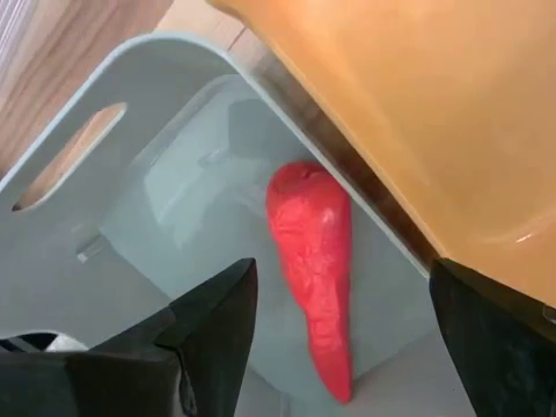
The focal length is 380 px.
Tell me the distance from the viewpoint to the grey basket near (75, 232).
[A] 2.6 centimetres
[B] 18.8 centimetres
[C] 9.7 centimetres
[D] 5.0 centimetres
[B]
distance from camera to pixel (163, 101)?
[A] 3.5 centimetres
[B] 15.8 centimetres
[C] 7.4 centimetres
[B]
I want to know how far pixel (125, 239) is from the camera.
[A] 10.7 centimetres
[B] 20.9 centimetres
[B]
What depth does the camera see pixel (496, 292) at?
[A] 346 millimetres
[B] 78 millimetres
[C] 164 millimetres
[B]
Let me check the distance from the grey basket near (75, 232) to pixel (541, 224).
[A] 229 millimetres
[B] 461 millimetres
[A]
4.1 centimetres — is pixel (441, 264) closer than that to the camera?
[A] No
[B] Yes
[A]
